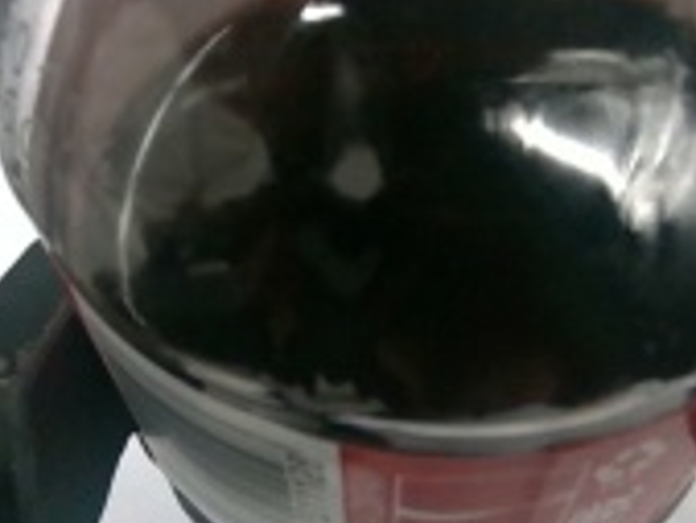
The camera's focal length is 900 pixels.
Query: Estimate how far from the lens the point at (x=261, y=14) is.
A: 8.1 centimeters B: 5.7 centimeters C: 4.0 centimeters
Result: B
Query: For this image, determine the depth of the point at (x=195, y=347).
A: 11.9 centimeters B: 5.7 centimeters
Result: B
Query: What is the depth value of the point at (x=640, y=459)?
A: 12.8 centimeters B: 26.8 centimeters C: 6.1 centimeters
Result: C
